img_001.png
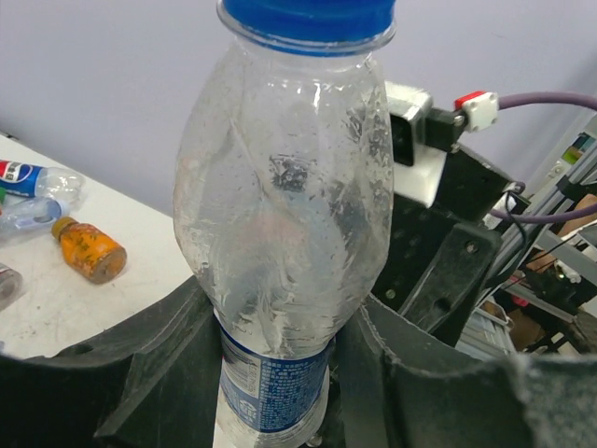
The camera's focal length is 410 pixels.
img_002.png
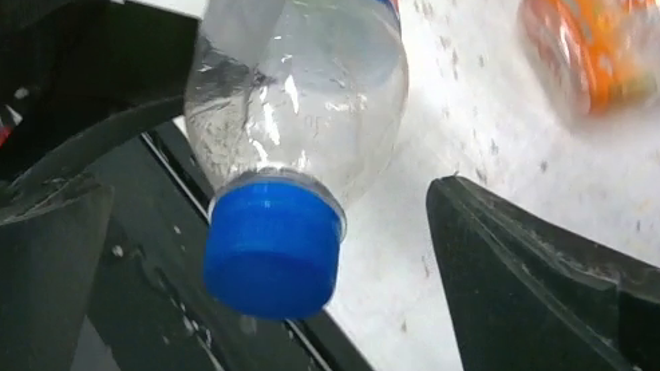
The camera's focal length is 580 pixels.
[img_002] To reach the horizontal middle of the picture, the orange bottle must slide left.
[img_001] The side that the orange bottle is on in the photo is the left.
